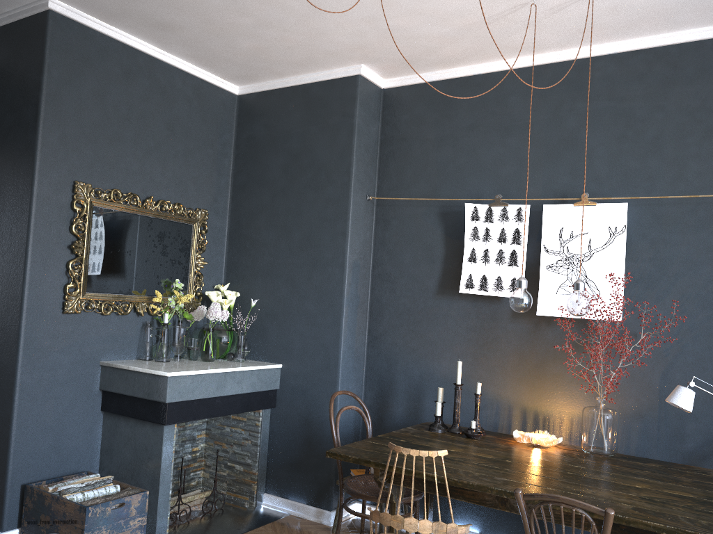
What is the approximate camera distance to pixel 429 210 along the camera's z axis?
4.09m

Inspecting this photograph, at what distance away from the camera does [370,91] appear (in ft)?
13.8

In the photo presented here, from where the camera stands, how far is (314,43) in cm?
379

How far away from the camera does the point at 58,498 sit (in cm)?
318

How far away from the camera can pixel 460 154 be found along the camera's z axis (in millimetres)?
3999

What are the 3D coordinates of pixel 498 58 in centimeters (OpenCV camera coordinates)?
(88, -136, 384)

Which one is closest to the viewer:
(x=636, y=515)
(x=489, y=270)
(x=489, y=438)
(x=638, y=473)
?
(x=636, y=515)

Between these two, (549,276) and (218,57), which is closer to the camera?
(549,276)

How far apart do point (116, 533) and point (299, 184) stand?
242cm

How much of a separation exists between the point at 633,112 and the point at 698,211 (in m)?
0.66

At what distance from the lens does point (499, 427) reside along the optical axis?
3.73 meters

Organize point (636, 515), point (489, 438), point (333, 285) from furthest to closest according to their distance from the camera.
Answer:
1. point (333, 285)
2. point (489, 438)
3. point (636, 515)

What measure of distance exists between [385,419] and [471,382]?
26.5 inches

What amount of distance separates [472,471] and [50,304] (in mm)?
2471

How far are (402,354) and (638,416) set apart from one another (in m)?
1.47

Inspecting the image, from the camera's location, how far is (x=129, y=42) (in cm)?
385

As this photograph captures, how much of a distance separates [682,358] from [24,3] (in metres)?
4.11

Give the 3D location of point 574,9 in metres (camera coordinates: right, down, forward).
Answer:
(1.12, -1.37, 3.17)

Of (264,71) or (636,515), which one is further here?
(264,71)

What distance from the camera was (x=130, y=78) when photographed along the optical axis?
3887 mm

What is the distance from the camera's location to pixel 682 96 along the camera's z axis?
3330mm

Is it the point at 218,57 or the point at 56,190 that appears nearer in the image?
the point at 56,190

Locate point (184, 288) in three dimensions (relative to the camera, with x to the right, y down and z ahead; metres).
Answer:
(-1.19, 0.08, 4.29)
